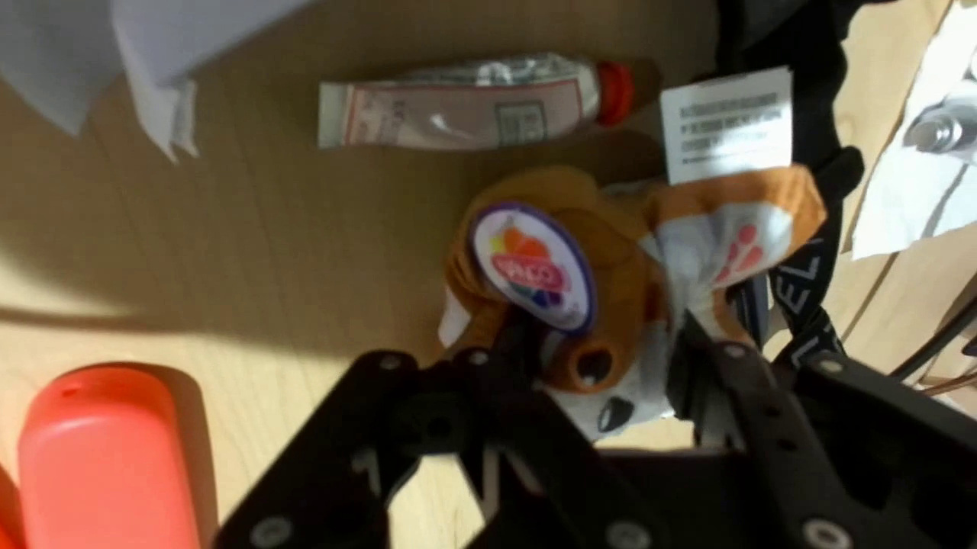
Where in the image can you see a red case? (x=106, y=457)
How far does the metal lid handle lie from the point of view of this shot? metal lid handle not visible
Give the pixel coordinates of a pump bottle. no pump bottle in view
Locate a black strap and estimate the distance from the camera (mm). (x=838, y=175), 171 mm
